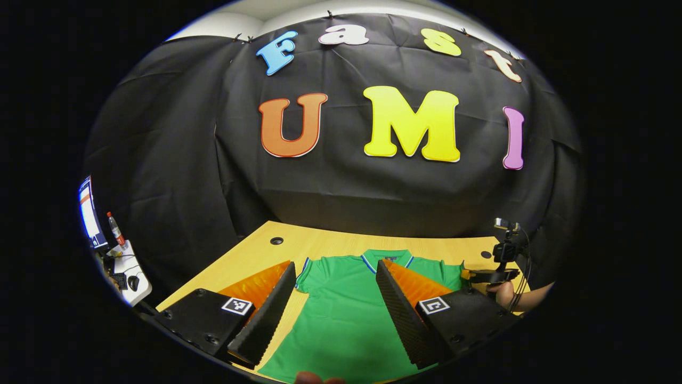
Between the surface at (309, 168) and the shirt at (346, 320), the one that lies farther from the camera is the surface at (309, 168).
From the lens, the surface at (264, 95) is about 59 centimeters away.
The depth of the surface at (287, 218) is 74 centimeters.
The distance between the lens and the surface at (465, 116) is 42 centimeters.
The vector from the surface at (465, 116) to the shirt at (346, 320) has a length of 77 centimeters.
Of the surface at (219, 214) and the surface at (360, 305), the more remote from the camera is the surface at (219, 214).
